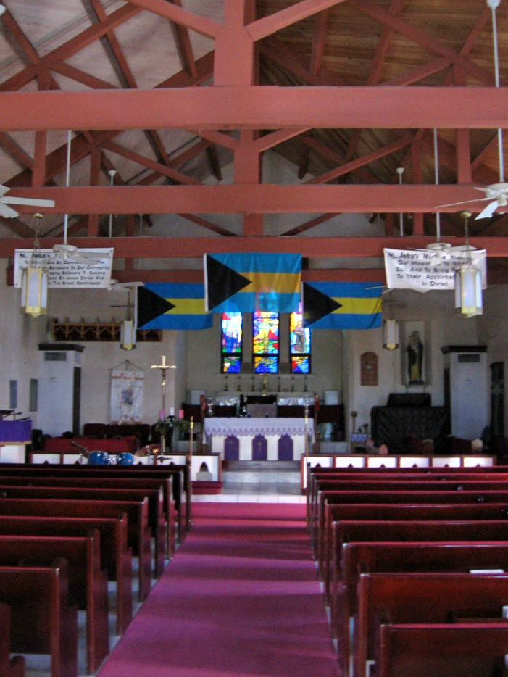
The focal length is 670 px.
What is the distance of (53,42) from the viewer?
882 cm

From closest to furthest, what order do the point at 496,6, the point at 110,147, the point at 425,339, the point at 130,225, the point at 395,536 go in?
the point at 395,536, the point at 496,6, the point at 110,147, the point at 130,225, the point at 425,339

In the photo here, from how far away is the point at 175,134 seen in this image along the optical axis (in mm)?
13681

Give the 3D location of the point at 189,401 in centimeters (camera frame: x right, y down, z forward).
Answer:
(-177, 174, 1853)

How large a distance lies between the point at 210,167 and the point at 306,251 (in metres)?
6.83

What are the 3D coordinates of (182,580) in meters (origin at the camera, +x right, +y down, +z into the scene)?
(-0.58, 1.96, 5.50)

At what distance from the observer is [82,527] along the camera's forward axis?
4.21 meters

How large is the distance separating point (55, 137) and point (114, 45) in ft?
6.60

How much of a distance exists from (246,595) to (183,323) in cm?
773

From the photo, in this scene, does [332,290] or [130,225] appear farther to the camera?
[130,225]

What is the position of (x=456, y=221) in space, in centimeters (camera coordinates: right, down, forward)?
(429, -247, 1416)

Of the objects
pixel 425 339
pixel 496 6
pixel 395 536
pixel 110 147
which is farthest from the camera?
pixel 425 339

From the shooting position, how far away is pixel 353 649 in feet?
11.5

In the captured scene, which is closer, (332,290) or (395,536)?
(395,536)

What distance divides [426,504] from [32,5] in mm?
7233

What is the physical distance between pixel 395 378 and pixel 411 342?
1.01 m

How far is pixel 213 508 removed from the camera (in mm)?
8980

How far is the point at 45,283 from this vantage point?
8561 millimetres

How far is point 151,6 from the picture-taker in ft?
17.8

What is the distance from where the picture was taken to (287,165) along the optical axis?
55.9 feet

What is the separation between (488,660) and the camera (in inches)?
85.5

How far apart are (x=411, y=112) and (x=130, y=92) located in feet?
7.43

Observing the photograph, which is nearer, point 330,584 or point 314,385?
point 330,584
